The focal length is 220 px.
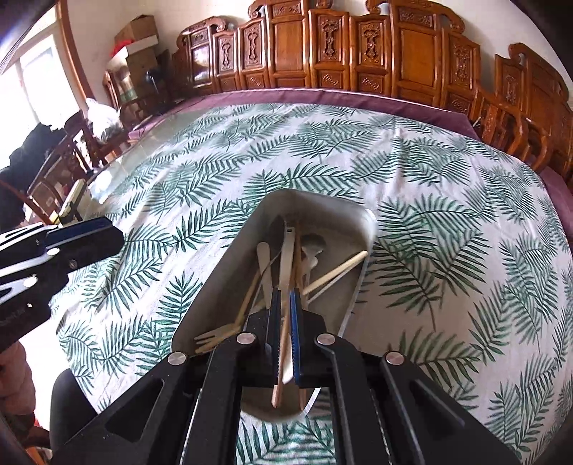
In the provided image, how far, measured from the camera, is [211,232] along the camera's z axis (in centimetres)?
29.2

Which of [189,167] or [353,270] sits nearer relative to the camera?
[353,270]

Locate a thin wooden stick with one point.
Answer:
(283,361)

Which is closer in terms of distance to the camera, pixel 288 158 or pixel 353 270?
pixel 353 270

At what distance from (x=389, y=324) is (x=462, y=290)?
0.348 feet

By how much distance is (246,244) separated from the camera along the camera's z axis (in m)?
0.23

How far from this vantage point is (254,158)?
1.275ft

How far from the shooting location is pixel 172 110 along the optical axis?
1.21m

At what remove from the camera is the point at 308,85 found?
1.02 meters

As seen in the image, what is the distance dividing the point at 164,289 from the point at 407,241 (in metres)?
0.31

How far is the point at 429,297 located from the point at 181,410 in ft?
0.78

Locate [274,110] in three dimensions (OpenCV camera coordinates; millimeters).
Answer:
(-29, -365, 536)

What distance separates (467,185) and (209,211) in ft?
1.45

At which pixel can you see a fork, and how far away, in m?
(215, 336), 0.192 m

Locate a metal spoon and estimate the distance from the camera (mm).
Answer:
[311,247], 246 mm

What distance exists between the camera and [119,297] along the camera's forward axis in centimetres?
24.7

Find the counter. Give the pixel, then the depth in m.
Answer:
(430, 186), 0.290 m

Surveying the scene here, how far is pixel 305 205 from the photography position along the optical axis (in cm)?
24.7

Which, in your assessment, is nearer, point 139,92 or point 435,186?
point 435,186

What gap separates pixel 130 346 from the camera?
0.20m

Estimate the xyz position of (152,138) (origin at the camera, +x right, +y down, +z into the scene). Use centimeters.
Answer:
(-46.5, -36.1, 61.0)
